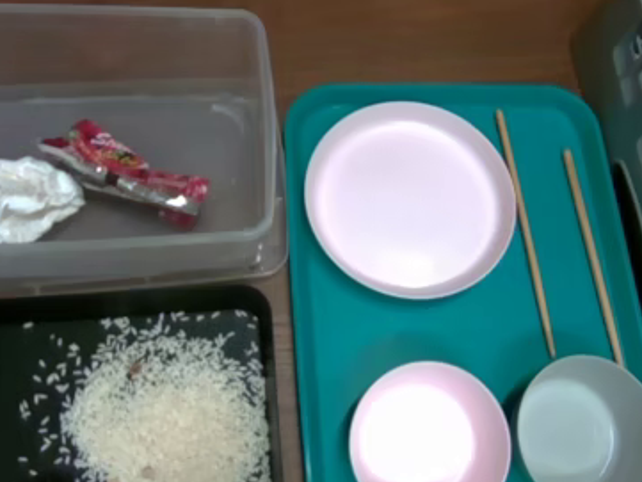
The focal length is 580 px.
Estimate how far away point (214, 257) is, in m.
0.420
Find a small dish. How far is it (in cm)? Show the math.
Position in the image: (431, 440)
Edges: (349, 446), (509, 446)
Apparent size = 509 - 349 = 160 px
Actual size ~ 11.9 cm
Depth = focal length * actual size / apparent size = 580 * 11.9 / 160 = 43.1 cm
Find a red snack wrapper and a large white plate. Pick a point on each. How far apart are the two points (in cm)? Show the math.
Red snack wrapper: at (102, 162), depth ~ 47.0 cm
Large white plate: at (411, 194), depth ~ 51.7 cm
Offset in the image plane ~ 25.7 cm
Depth offset = 51.7 - 47.0 = 4.7 cm
Distance = sqrt(offset in the image plane**2 + depth offset**2) = sqrt(25.7**2 + 4.7**2) = 26.1 cm
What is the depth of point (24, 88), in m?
0.488
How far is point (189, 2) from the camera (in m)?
0.551
